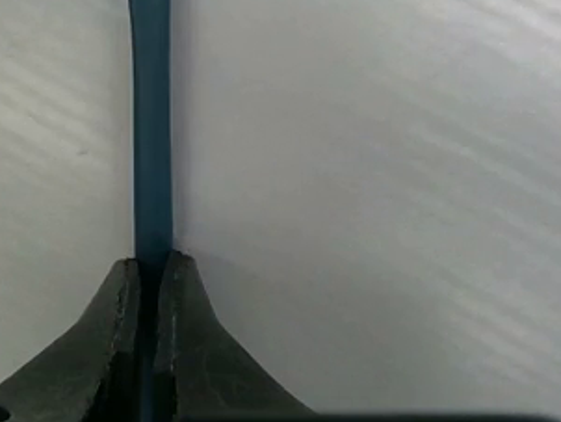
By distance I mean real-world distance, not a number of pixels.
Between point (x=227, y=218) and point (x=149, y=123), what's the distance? 25 mm
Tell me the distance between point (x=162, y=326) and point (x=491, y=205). 75 mm
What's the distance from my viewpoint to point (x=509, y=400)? 164 mm
